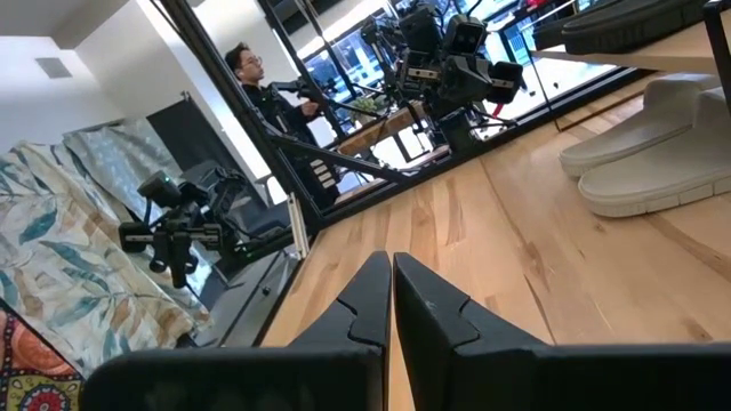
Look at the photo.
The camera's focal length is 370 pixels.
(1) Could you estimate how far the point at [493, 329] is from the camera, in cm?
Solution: 6.4 centimeters
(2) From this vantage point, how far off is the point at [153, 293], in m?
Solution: 2.754 meters
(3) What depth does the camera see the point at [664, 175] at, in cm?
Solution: 34.9 centimeters
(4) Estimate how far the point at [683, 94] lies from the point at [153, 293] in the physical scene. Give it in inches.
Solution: 123.2 inches
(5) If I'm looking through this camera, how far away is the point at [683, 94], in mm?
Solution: 420 millimeters
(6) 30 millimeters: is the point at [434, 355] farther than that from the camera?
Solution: Yes
